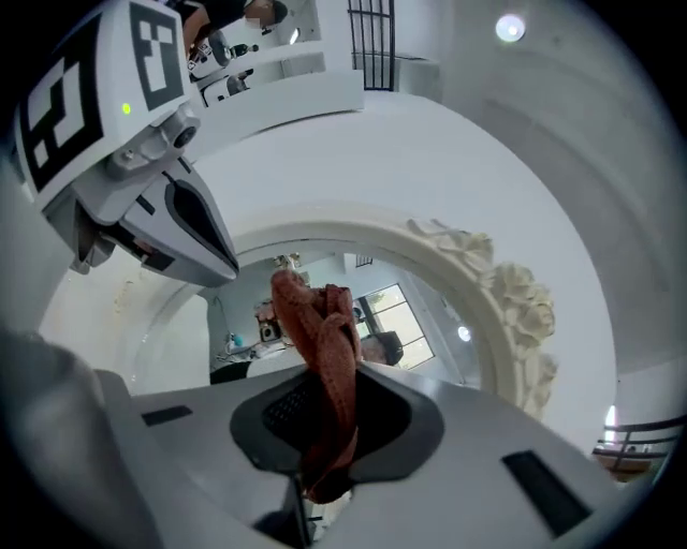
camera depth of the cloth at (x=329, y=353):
0.08m
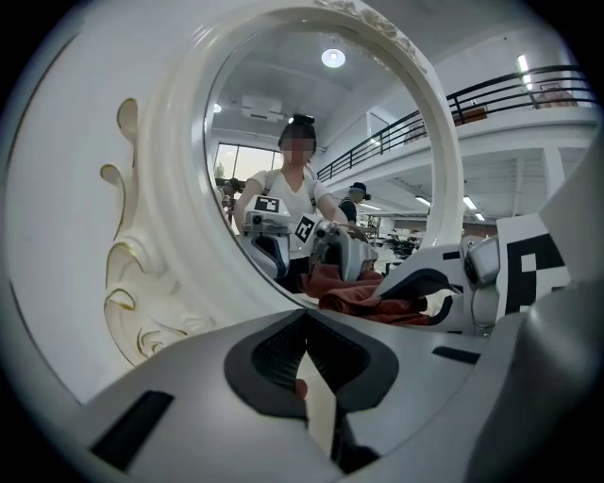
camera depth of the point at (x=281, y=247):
0.24m
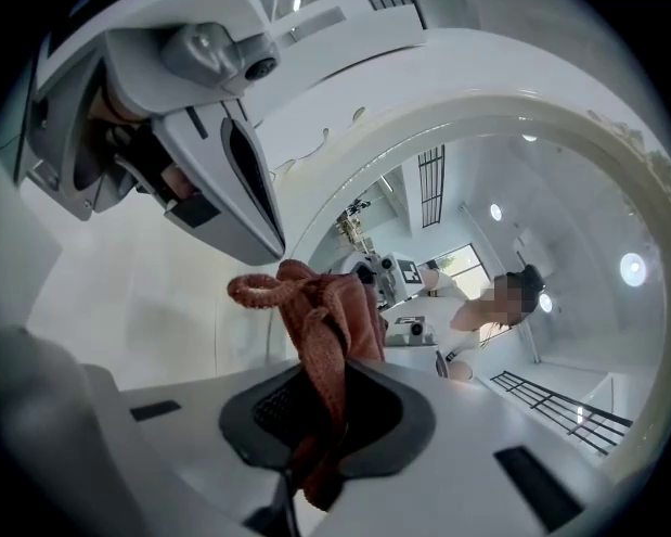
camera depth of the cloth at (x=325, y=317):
0.09m
